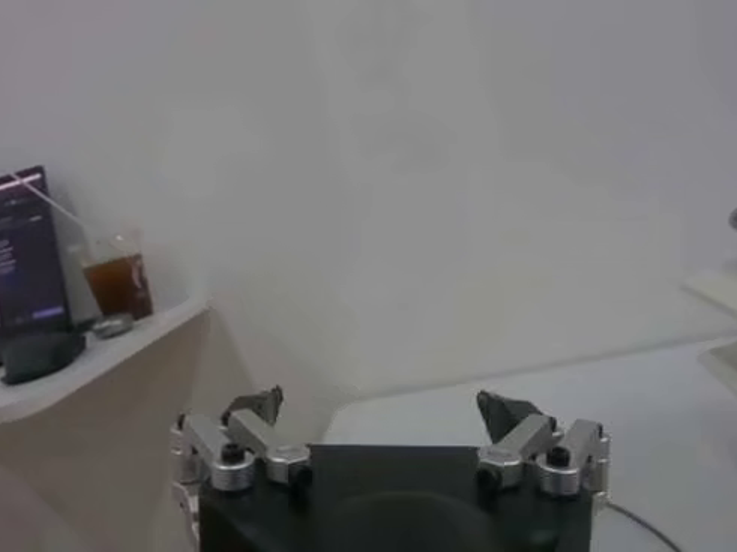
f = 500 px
Query: What is the distance between the camera and point (105, 33)? Tell me briefly.
Result: The z-distance from the camera to point (105, 33) is 71.7 centimeters.
Query: What is the depth separation between point (710, 516) and point (138, 518), the farther of the two? Tell me briefly.
Result: The depth of point (138, 518) exceeds that of point (710, 516) by 49.7 centimeters.
Query: Say the depth of point (730, 359). Tell me briefly.
Result: Relative to the camera, point (730, 359) sits at a depth of 34.0 centimeters.
Query: Estimate the camera's range to point (279, 249). Tell me briefly.
Result: In this image, the depth of point (279, 249) is roughly 74.2 centimeters.
Query: Is point (200, 299) nearer to the camera than point (635, 465), or the other way round? Tell me briefly.
Result: Weighing point (635, 465) against point (200, 299) for camera distance, the nearer is point (635, 465).
